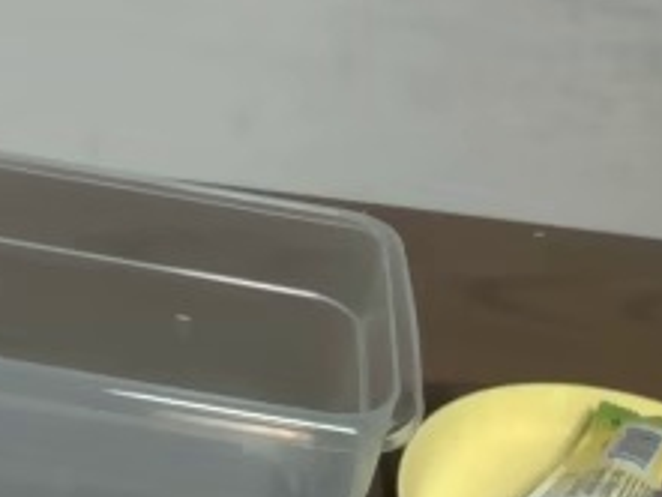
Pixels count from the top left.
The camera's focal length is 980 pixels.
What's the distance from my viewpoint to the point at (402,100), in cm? 59.8cm
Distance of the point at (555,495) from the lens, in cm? 34.9cm
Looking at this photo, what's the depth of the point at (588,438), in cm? 38.8cm
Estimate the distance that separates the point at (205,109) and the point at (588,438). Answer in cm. 30.8cm
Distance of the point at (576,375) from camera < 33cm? No
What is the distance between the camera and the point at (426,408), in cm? 42.8cm
